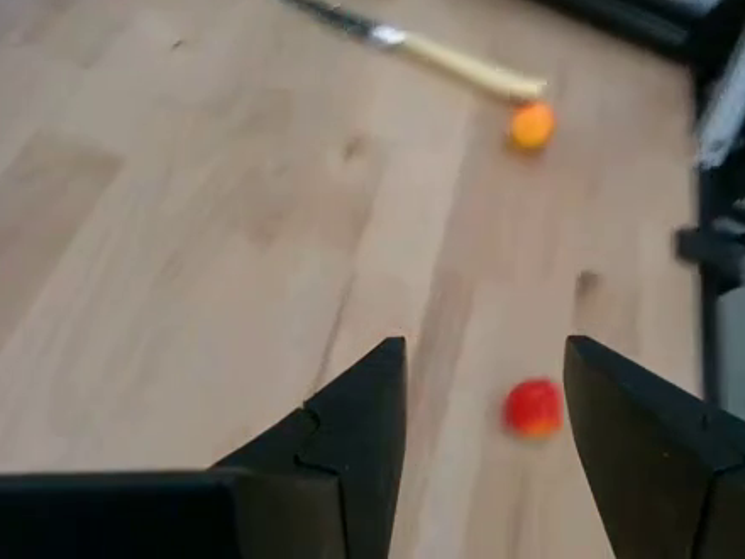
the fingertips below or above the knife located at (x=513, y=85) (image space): below
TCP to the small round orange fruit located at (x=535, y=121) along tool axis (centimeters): 29.2
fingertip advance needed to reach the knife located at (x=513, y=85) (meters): 0.331
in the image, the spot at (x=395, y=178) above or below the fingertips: above
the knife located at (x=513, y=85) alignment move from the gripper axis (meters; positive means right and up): [0.049, 0.038]
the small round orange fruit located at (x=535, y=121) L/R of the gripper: right
